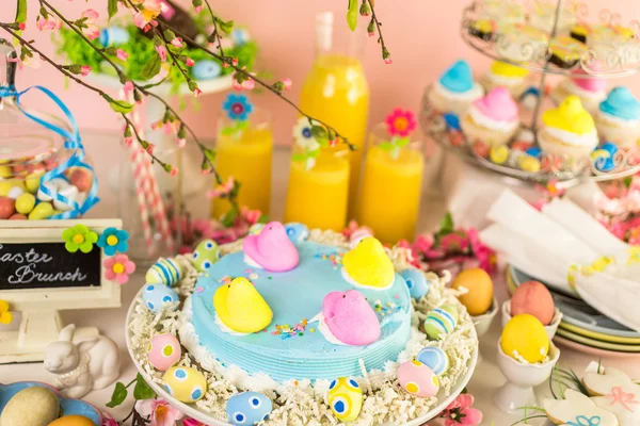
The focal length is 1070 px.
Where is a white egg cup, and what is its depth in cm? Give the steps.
Pixel: (522, 380)
Endpoints: (498, 407), (553, 342)
Apparent span = sqrt((553 - 498)^2 + (407 - 342)^2) = 85 px
True span ≈ 8.3 cm
Depth = focal length * true span / apparent span = 1070 * 8.3 / 85 = 104.5 cm
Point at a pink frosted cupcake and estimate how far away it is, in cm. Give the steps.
Pixel: (492, 118)
Endpoints: (468, 138), (513, 100)
Apparent span = sqrt((513 - 468)^2 + (138 - 100)^2) = 59 px
True span ≈ 7.0 cm
Depth = focal length * true span / apparent span = 1070 * 7.0 / 59 = 126.9 cm
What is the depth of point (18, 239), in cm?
104.5
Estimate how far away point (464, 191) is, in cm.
131.6
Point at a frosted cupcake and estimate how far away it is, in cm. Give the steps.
Pixel: (568, 130)
Endpoints: (568, 96), (569, 157)
Apparent span = sqrt((569 - 568)^2 + (157 - 96)^2) = 61 px
True span ≈ 7.0 cm
Depth = focal length * true span / apparent span = 1070 * 7.0 / 61 = 122.8 cm
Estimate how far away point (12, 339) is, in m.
1.075
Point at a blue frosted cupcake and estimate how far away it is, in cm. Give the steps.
Pixel: (456, 89)
Endpoints: (437, 111), (470, 68)
Apparent span = sqrt((470 - 437)^2 + (111 - 68)^2) = 54 px
True span ≈ 6.7 cm
Depth = focal length * true span / apparent span = 1070 * 6.7 / 54 = 132.8 cm
